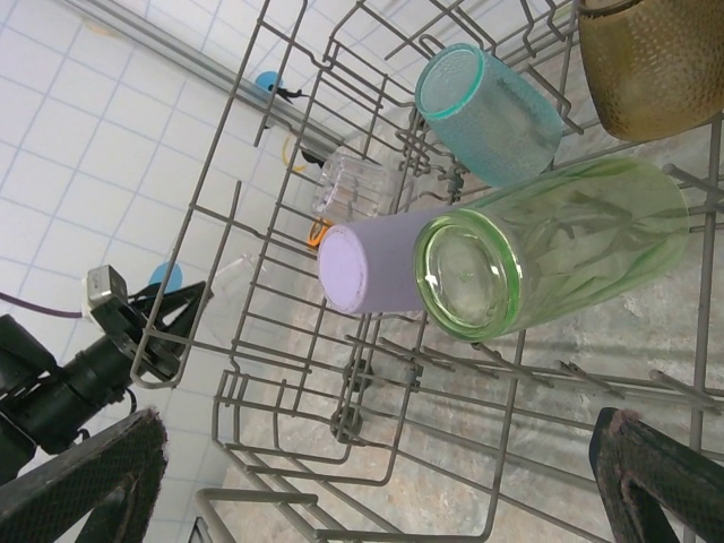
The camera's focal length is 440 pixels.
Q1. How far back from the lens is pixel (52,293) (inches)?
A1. approximately 25.9 in

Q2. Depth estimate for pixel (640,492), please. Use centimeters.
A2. approximately 8.0 cm

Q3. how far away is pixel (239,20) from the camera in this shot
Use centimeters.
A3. approximately 64.2 cm

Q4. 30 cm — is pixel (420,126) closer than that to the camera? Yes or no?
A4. no

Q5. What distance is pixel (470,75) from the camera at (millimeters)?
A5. approximately 282 mm

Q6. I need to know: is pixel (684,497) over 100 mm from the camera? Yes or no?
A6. no

